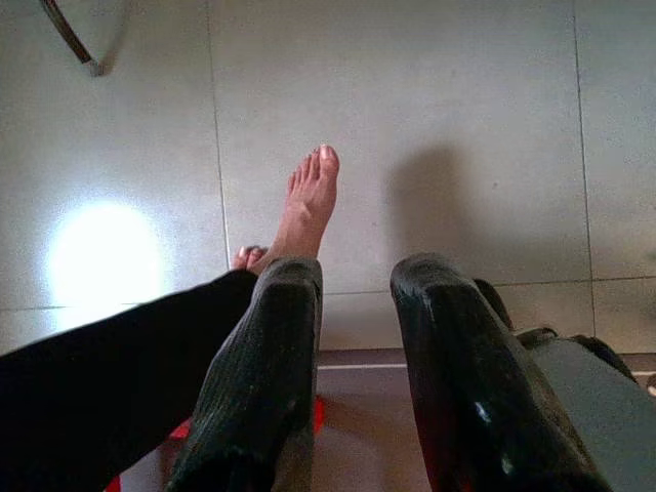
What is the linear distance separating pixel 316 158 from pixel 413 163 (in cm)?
16.9

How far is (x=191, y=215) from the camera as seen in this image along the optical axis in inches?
28.82

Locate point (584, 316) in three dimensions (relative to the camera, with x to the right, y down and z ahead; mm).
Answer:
(376, 107, 611)

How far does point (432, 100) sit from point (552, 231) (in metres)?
0.268

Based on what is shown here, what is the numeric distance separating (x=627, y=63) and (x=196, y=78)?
67.0 centimetres

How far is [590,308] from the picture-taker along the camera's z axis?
1.998ft

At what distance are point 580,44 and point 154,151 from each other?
70.5cm

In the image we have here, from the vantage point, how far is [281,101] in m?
0.687

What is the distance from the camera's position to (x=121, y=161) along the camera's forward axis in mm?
757

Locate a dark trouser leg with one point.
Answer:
(104, 359)

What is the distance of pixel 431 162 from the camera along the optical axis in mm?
642

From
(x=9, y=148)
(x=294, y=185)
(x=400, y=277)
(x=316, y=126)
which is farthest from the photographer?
(x=9, y=148)

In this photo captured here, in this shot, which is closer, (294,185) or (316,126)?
(294,185)

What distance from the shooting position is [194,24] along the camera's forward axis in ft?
2.340

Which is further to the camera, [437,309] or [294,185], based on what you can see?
[294,185]

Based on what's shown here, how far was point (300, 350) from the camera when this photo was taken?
62mm

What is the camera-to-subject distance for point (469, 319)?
0.216 feet

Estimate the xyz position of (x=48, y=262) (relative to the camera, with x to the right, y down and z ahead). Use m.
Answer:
(-0.552, 0.036, 0.800)
